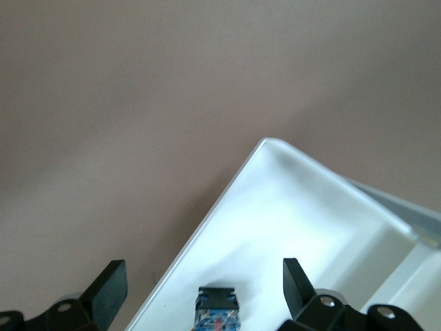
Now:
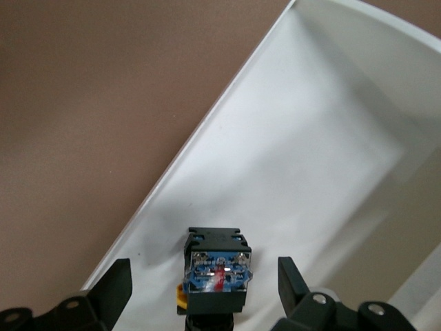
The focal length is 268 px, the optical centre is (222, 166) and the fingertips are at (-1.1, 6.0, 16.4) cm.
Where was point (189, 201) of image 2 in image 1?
[199, 268]
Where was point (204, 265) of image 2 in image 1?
[207, 318]
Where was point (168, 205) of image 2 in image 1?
[184, 272]
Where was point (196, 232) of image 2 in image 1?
[203, 291]
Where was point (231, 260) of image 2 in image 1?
[225, 315]
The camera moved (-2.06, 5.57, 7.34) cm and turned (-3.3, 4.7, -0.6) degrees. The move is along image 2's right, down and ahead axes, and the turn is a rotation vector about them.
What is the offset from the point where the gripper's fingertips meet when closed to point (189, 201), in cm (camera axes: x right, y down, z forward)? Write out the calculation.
In image 1: (199, 268)
Lens distortion: small
With the camera's turn undone = (199, 268) rotated by (3.3, -4.7, 0.6) degrees = (176, 251)
Disparity in y = 251 - 201 = 50 px
Pixels from centre = 251 - 166 = 85 px
Depth = (focal length * move down - pixels from centre * move ahead) / disparity = (268 * 5.57 - 85 * 7.34) / 50 = (1492.76 - 623.9) / 50 = 868.86 / 50 = 17.4 cm
Right of the camera = (x - centre x) * depth / focal length = (189 - 222) * 17.4 / 268 = -2.1 cm
Down from the camera = (y - centre y) * depth / focal length = (201 - 166) * 17.4 / 268 = 2.3 cm
From the fingertips = (right, down, depth) - fingertips = (-2.1, 2.3, 17.4) - (-1.1, 6.0, 16.4) = (-1.0, -3.7, 1.0) cm
Between the fingers? no
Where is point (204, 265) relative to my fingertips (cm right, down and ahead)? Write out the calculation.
In image 1: (207, 318)
Lens distortion: small, but the shift is too small to rely on once the turn is undone
Depth ~ 14.5 cm
Right of the camera = (x - centre x) * depth / focal length = (204 - 222) * 14.5 / 268 = -1.0 cm
Down from the camera = (y - centre y) * depth / focal length = (265 - 166) * 14.5 / 268 = 5.4 cm
From the fingertips = (right, down, depth) - fingertips = (-1.0, 5.4, 14.5) - (-1.1, 6.0, 16.4) = (0.1, -0.6, -1.9) cm
Between the fingers? yes
